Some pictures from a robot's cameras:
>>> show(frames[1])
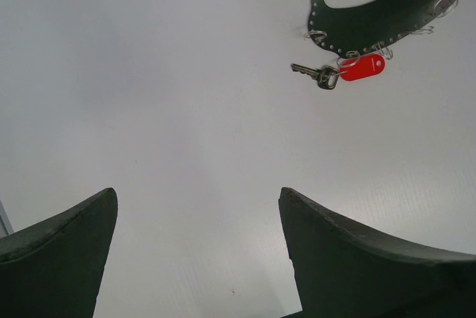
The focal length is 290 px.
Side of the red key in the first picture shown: right.
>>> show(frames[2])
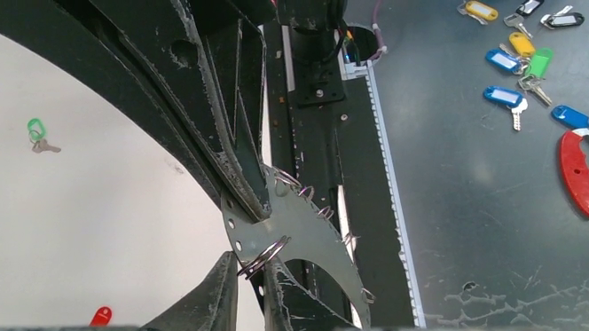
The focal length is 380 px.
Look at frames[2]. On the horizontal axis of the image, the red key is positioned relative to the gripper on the left.
